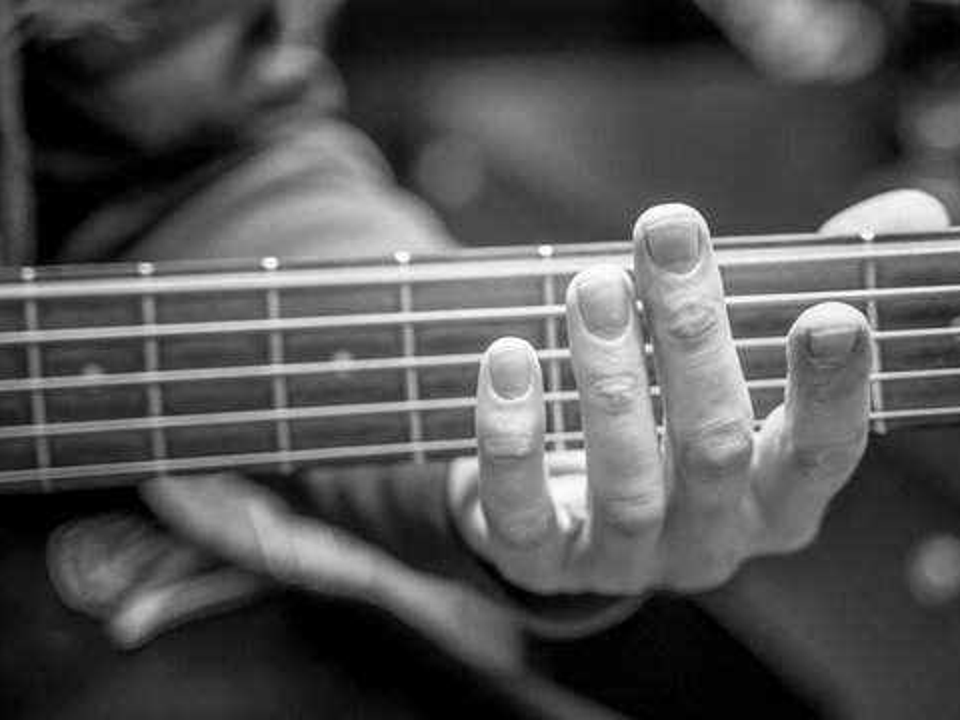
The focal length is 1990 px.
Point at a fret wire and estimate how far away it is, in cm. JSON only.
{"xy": [39, 393], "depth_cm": 52.6}
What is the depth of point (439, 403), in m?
0.519
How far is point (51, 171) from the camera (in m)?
0.661
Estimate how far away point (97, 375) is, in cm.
52.6
